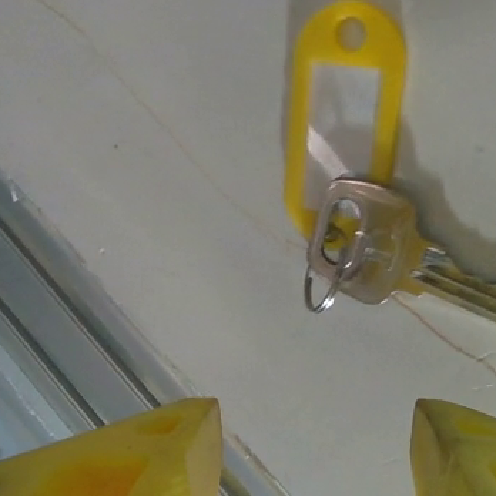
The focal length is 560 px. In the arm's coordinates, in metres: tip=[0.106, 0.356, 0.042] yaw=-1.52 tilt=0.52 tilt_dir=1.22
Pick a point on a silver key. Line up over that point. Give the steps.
Silver key: at (367, 247)
Spot straight below the gripper: (383, 348)
Offset right in the picture ≈ -0.004 m
Offset up in the picture ≈ 0.023 m
Picture right, in the arm's axes = (cos(yaw), sin(yaw)) = (cos(-1.52), sin(-1.52)) = (0.051, -0.999)
Picture up, in the arm's axes = (-sin(yaw), cos(yaw)) = (0.999, 0.051)
Move = offset right × picture right + offset up × picture up = -0.004 × (0.051, -0.999) + 0.023 × (0.999, 0.051) = (0.023, 0.005) m
New position = tip + move = (0.106, 0.356) + (0.023, 0.005) = (0.129, 0.361) m
Distance to move = √(0.023² + 0.005²) = 0.024 m
Lined up before the move (within 0.02 m)? 0.024 ≥ 0.02, so no
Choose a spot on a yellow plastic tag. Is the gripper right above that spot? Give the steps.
Yellow plastic tag: at (351, 33)
Spot straight below the gripper: (383, 348)
Offset right in the picture ≈ -0.008 m
Offset up in the picture ≈ 0.063 m
Picture right, in the arm's axes = (cos(yaw), sin(yaw)) = (cos(-1.52), sin(-1.52)) = (0.051, -0.999)
Picture up, in the arm's axes = (-sin(yaw), cos(yaw)) = (0.999, 0.051)
Move = offset right × picture right + offset up × picture up = -0.008 × (0.051, -0.999) + 0.063 × (0.999, 0.051) = (0.063, 0.011) m
New position = tip + move = (0.106, 0.356) + (0.063, 0.011) = (0.169, 0.367) m
Distance to move = √(0.063² + 0.011²) = 0.064 m
Lined up (within 0.02 m)? 0.064 ≥ 0.02, so no
